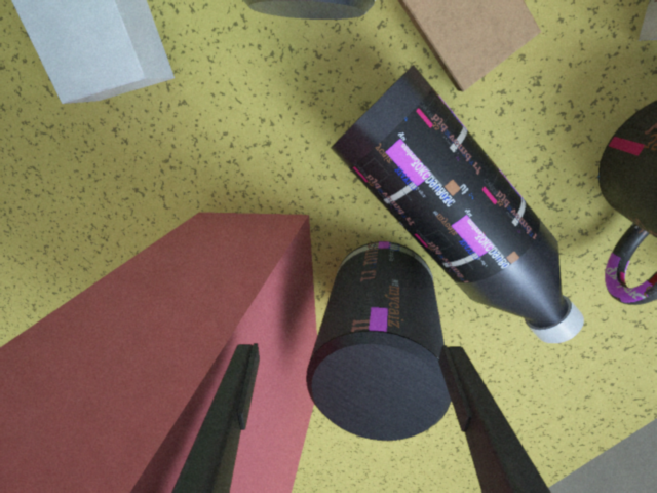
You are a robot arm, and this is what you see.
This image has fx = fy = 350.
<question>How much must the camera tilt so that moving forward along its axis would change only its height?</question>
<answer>around 27 deg</answer>
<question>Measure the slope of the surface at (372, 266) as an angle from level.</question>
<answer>around 90 deg</answer>
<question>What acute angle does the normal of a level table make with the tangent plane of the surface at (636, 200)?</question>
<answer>around 1 deg</answer>
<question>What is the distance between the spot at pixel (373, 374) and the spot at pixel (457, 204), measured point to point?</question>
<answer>around 9.4 cm</answer>
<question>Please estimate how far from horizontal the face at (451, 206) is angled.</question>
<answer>around 3 deg</answer>
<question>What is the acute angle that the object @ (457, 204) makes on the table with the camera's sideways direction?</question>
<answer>around 45 deg</answer>
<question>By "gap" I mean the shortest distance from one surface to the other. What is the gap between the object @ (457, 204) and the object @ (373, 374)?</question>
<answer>around 1.2 cm</answer>
